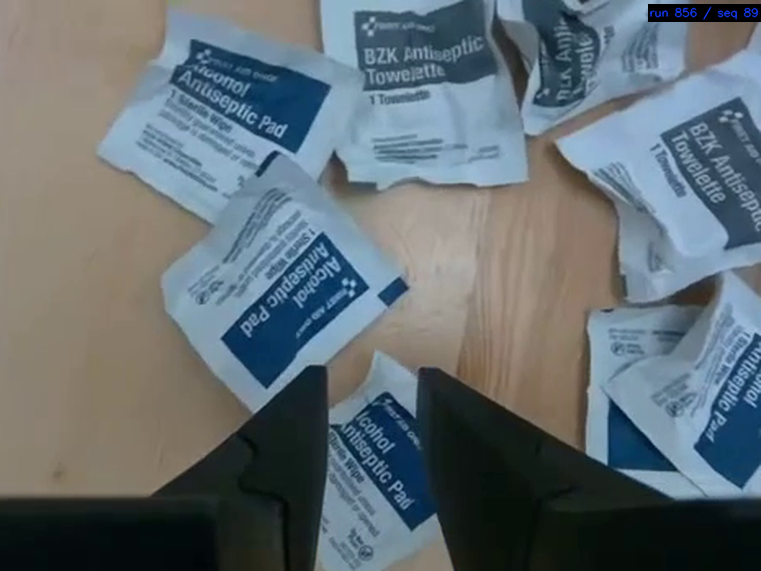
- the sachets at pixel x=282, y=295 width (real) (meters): 0.051
